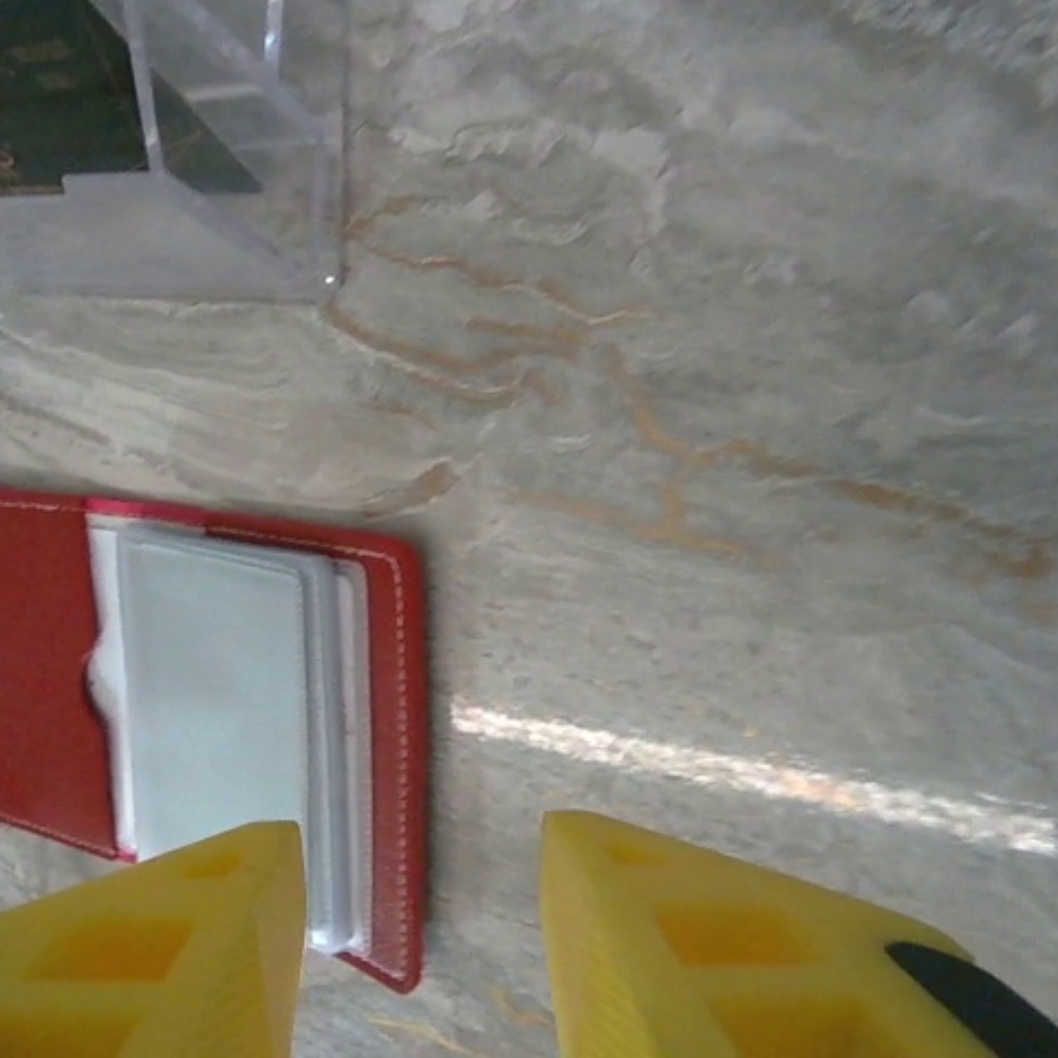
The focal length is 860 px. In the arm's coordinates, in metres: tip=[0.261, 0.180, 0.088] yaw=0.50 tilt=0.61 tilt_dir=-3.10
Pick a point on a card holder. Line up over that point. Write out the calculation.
Card holder: at (25, 684)
Spot straight below the gripper: (639, 656)
Error right in the image ≈ -0.172 m
Error up in the image ≈ -0.034 m
Image right, in the arm's axes = (cos(yaw), sin(yaw)) = (cos(0.50), sin(0.50)) = (0.878, 0.479)
Image up, in the arm's axes = (-sin(yaw), cos(yaw)) = (-0.479, 0.878)
Move = error right × image right + error up × image up = -0.172 × (0.878, 0.479) + (-0.034) × (-0.479, 0.878) = (-0.135, -0.112) m
New position = tip + move = (0.261, 0.180) + (-0.135, -0.112) = (0.126, 0.068) m
Distance to move = √((-0.135)² + (-0.112)²) = 0.175 m
Already lined up (within 0.02 m)? 0.175 ≥ 0.02, so no
